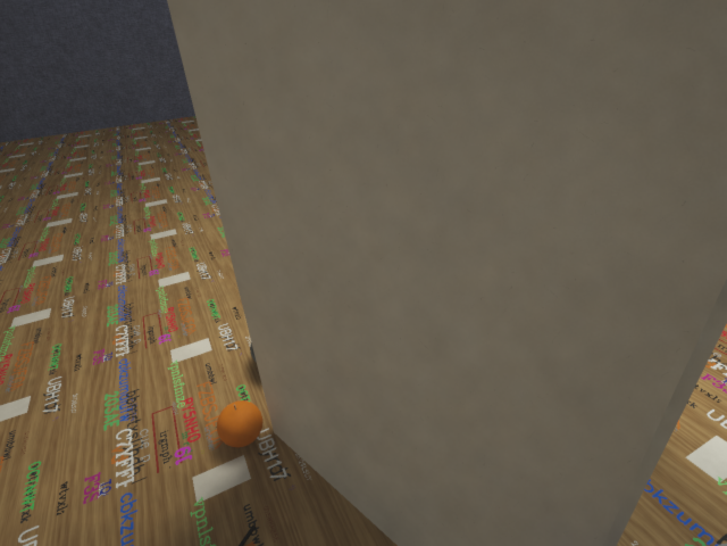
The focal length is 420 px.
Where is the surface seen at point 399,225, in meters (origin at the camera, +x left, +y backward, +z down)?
(-0.025, -0.299, -0.033)

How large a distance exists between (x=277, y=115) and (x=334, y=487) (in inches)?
20.03

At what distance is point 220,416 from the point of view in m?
0.654

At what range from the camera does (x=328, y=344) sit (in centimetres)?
44.2

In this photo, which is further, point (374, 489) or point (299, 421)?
point (299, 421)

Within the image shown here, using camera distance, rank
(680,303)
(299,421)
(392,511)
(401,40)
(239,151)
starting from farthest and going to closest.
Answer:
(299,421) > (392,511) > (239,151) > (401,40) > (680,303)

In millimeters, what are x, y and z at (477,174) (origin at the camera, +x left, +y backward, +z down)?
(-65, -240, -56)

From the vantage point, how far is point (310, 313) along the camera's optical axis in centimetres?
44.1

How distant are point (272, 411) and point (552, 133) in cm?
58.2

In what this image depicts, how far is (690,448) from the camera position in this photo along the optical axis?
0.630 m

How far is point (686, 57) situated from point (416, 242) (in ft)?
0.562

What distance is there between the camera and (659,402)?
22.2 centimetres

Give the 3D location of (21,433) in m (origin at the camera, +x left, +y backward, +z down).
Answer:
(0.583, -0.718, 0.274)

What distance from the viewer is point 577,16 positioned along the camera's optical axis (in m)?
0.177

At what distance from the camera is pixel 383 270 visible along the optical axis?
13.05 inches

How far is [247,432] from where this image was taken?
643mm

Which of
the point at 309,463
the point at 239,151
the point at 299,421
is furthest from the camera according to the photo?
the point at 309,463

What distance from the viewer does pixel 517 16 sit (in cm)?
19.3

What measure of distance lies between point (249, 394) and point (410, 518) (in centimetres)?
39.5

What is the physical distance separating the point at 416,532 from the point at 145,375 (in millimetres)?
600

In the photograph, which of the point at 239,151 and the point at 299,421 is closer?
the point at 239,151

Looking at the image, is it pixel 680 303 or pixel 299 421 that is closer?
pixel 680 303

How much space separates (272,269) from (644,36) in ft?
1.222
